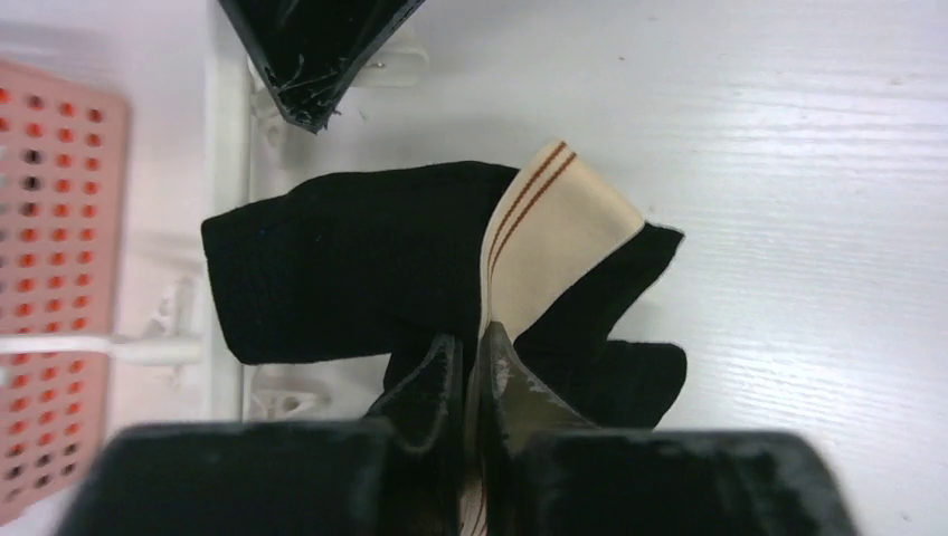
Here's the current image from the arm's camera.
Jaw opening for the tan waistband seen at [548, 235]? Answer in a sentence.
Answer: The tan waistband seen at [548, 235] has a width of 1.9 inches.
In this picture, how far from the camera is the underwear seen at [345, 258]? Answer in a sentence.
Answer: Seen from the camera, the underwear seen at [345, 258] lies at a depth of 5.5 inches.
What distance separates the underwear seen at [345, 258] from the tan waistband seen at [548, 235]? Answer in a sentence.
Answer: The distance from the underwear seen at [345, 258] to the tan waistband seen at [548, 235] is 2.4 inches.
